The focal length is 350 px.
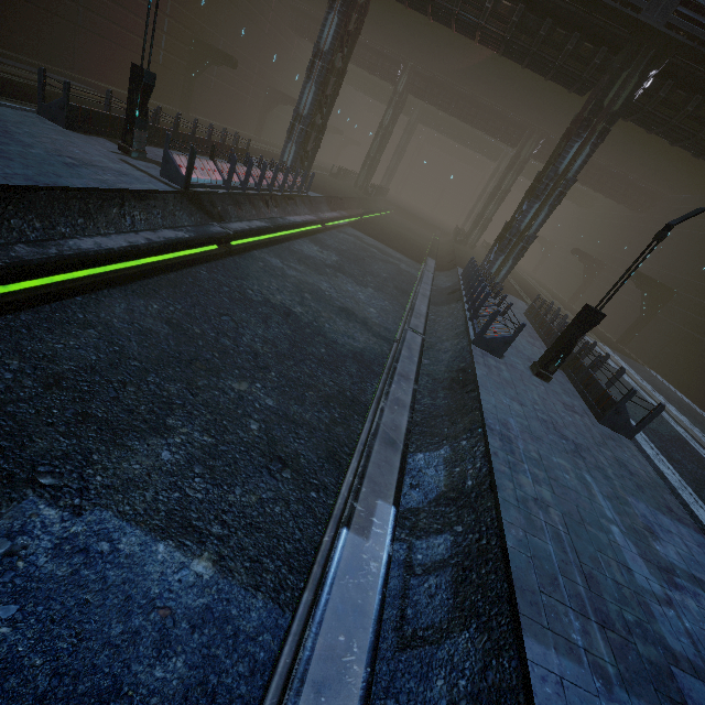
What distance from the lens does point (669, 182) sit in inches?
1141

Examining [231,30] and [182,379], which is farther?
[231,30]

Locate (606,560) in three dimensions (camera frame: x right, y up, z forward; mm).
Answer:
(3686, -3014, 5117)

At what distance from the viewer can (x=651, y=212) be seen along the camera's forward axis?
3294 centimetres

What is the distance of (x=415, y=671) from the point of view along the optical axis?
12.0 ft

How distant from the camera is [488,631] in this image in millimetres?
3803

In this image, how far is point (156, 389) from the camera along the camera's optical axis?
18.1ft

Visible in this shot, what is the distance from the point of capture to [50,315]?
19.1ft

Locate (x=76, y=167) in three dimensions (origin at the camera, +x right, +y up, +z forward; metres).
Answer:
(-6.73, 4.50, 8.60)

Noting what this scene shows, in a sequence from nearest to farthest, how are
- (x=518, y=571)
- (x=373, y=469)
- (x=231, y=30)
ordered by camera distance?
(x=518, y=571)
(x=373, y=469)
(x=231, y=30)

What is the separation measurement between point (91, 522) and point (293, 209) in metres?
17.6

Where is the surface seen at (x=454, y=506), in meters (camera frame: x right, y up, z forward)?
(1.60, -2.41, 5.54)

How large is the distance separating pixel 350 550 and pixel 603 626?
10.2ft

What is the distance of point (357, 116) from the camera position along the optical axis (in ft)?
214

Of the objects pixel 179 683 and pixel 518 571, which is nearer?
pixel 179 683

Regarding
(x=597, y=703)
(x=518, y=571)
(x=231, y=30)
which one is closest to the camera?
(x=597, y=703)

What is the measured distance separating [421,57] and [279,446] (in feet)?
123

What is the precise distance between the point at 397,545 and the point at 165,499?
10.2 feet

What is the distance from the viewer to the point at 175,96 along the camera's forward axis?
27078 millimetres

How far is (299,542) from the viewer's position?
4.51 meters

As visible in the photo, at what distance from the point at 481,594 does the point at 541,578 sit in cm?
78

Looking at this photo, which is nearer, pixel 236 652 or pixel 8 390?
pixel 236 652

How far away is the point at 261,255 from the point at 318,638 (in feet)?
37.6
